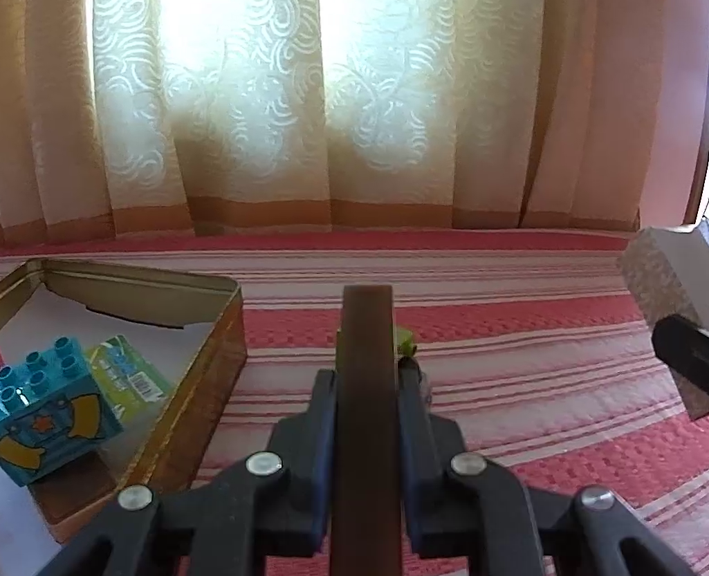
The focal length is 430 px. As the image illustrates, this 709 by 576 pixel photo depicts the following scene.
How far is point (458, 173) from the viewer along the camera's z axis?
19.60 inches

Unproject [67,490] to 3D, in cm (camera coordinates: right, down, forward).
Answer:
(-12.4, 8.8, 13.6)

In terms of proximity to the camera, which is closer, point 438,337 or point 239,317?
point 239,317

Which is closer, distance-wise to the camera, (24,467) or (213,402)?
(24,467)

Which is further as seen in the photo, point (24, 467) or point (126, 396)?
point (126, 396)

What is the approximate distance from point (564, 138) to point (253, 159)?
1.275 feet

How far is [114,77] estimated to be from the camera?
0.331 m

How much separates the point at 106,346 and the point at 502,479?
0.737 ft

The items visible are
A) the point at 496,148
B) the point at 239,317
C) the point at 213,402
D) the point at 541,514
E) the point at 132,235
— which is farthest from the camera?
the point at 496,148

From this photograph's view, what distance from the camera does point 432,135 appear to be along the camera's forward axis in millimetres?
449

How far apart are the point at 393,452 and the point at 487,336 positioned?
0.234 metres

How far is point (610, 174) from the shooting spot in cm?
53.0

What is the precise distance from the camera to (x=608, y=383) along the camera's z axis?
26.2 centimetres

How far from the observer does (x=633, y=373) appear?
0.270 meters

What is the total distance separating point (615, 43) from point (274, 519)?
24.71 inches

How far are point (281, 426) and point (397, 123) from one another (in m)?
0.409

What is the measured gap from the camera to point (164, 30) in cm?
36.2

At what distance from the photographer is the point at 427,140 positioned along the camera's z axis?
45.1 centimetres

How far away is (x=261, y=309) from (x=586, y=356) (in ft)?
0.853

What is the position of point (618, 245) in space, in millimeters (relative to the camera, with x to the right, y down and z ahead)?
(383, -59, 526)

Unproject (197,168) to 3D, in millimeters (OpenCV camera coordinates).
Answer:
(-176, -133, 437)

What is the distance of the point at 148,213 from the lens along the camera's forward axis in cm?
42.5

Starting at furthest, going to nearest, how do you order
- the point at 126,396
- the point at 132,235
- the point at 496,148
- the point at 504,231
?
1. the point at 504,231
2. the point at 496,148
3. the point at 132,235
4. the point at 126,396
